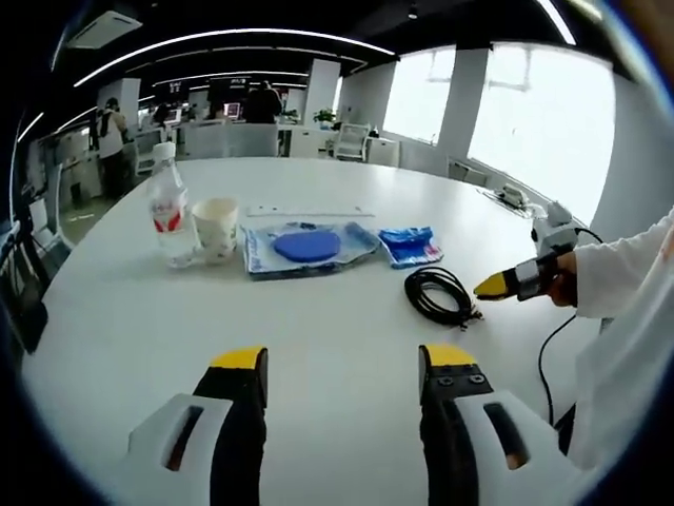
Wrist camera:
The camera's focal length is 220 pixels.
From the viewpoint of this photo, the paper cup at (215, 227) is 25 centimeters away.
Measured from the camera, the surface at (319, 255) is 33 centimeters away.
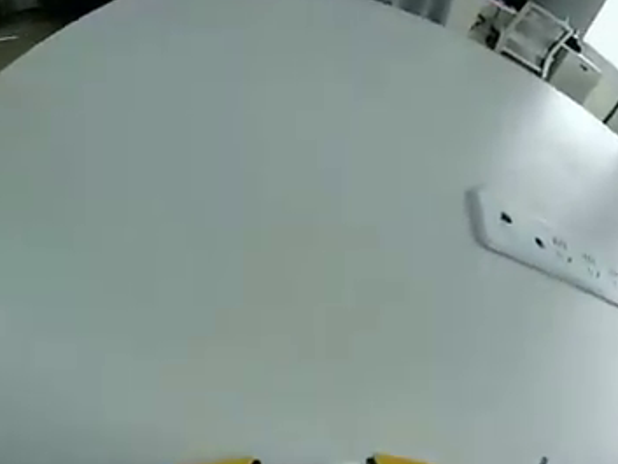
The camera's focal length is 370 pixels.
From the viewpoint of this photo, the white table at (233, 232) is 18 centimeters away.
Measured from the camera, the surface at (172, 268) is 16 centimeters away.
